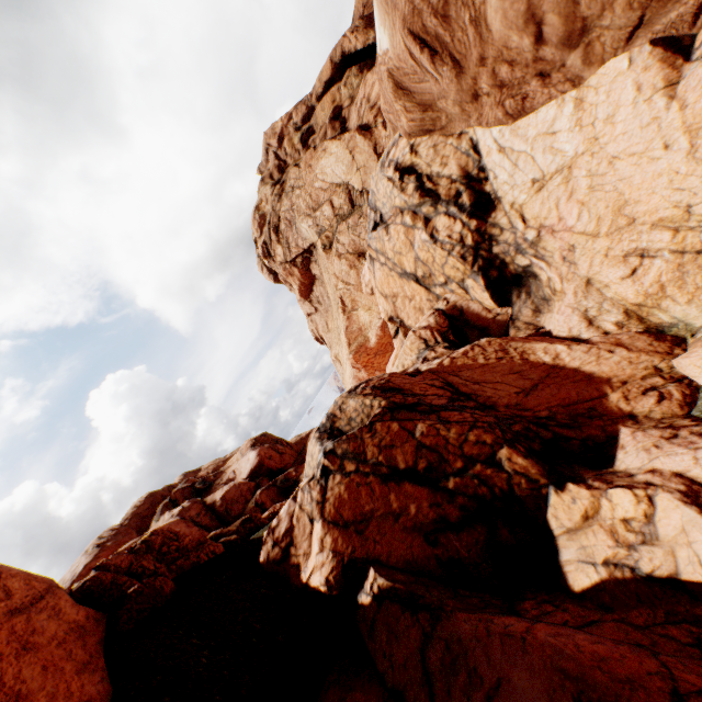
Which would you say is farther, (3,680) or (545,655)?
(3,680)

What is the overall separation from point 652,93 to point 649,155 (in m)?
1.40

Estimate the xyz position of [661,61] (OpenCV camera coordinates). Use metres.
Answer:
(7.24, -6.73, 8.17)

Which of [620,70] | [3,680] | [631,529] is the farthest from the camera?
[620,70]

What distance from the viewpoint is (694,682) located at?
10.5 feet

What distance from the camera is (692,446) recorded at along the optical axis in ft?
18.3

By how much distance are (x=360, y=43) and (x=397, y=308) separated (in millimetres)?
25238

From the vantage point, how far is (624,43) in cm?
867

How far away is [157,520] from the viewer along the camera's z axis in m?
47.0

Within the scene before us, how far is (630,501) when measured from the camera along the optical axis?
5.47m

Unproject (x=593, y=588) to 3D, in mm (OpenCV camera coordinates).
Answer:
(3626, 3544, 5238)

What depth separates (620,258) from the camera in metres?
8.98

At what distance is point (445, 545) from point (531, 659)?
114 inches

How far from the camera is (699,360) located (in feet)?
22.4

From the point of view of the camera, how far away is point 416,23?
11.4 m

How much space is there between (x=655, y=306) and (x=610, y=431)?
3690 millimetres

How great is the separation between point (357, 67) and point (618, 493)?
35.4 meters

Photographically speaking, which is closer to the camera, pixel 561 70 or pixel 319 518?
pixel 319 518

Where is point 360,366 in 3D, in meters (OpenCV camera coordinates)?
(0.77, 1.31, 28.97)

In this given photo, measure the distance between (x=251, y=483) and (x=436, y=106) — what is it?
45.8m

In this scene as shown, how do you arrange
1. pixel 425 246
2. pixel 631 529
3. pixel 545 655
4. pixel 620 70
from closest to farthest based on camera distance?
pixel 545 655 < pixel 631 529 < pixel 620 70 < pixel 425 246

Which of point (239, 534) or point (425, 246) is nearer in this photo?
point (239, 534)

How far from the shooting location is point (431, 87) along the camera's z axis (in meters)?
12.8
